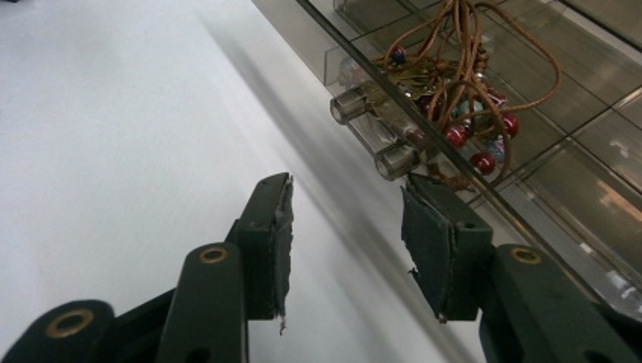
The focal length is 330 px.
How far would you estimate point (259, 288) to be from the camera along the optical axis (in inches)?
2.91

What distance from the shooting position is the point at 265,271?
0.240 feet

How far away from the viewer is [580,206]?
0.500 ft

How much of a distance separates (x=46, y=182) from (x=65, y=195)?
0.042 ft

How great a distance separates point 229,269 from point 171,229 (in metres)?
0.087

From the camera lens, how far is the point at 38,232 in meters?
0.136

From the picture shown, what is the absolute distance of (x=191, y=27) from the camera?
0.200 meters

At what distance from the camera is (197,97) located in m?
0.174

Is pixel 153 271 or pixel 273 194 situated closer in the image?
pixel 273 194

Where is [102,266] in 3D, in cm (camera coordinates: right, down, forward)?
(-8.7, 3.4, 13.0)

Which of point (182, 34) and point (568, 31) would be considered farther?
point (568, 31)

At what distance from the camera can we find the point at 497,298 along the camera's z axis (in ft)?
0.217

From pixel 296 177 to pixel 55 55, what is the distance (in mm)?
158

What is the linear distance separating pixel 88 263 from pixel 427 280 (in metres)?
0.129

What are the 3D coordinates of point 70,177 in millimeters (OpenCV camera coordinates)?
(-113, -1, 148)

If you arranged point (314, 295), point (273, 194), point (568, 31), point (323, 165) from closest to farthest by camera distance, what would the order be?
point (273, 194) < point (314, 295) < point (323, 165) < point (568, 31)

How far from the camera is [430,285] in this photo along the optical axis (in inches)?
3.18

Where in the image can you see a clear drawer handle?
(371,132)
